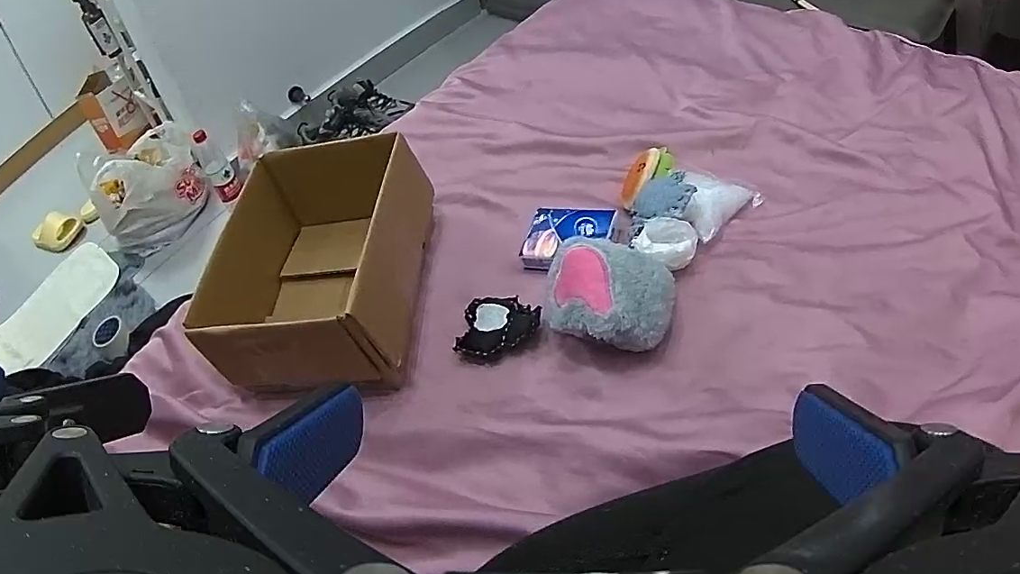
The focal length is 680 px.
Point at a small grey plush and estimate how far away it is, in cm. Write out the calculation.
Position in the image: (608, 291)
Edges: (548, 277), (673, 310)
Size in pixels = sqrt((673 - 548)^2 + (310 - 277)^2) = 129 px
Physical size ≈ 8.3 cm
Distance = focal length * physical size / size in pixels = 680 * 8.3 / 129 = 43.8 cm
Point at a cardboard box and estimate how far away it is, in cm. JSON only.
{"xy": [308, 287], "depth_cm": 55.4}
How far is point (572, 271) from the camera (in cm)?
42.2
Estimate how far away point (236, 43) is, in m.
1.361
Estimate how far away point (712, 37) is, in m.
0.702
